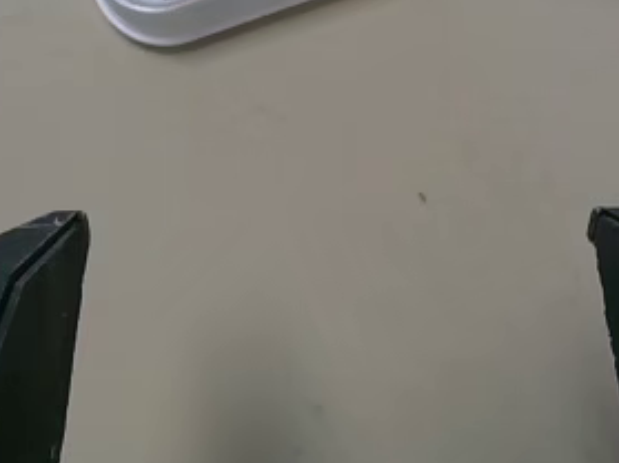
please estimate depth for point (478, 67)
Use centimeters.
20.3 cm
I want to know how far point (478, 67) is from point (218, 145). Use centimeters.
6.3 cm
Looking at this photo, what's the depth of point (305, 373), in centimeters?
18.4 cm
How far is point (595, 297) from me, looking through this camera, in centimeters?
19.1 cm
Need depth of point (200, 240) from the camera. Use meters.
0.191 m
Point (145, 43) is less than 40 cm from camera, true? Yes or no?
yes
